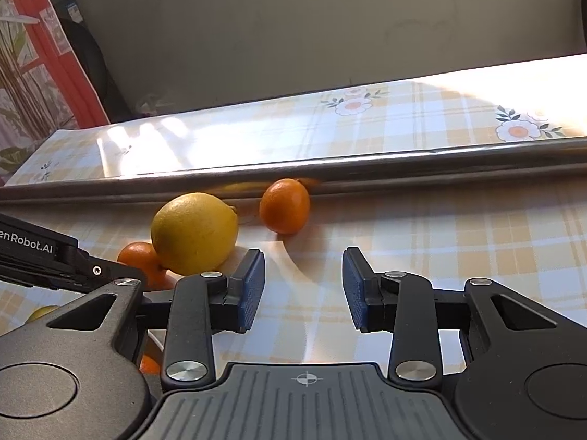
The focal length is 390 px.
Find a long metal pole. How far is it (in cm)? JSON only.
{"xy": [460, 167], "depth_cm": 26.4}
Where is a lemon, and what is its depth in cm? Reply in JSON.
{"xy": [196, 228], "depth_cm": 26.1}
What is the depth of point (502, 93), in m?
0.37
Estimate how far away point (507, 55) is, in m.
1.28
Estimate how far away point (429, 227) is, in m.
0.26
